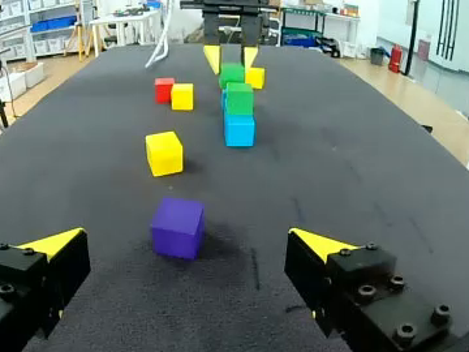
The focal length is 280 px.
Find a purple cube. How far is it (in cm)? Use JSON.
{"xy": [179, 218], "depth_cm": 17.5}
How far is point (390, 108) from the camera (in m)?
0.412
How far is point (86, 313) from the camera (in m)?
0.136
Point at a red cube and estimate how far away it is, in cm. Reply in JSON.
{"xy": [160, 84], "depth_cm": 41.5}
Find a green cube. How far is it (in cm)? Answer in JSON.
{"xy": [239, 93], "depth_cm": 30.0}
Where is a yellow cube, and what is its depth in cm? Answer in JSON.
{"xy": [164, 149], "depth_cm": 25.3}
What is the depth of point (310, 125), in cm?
35.5
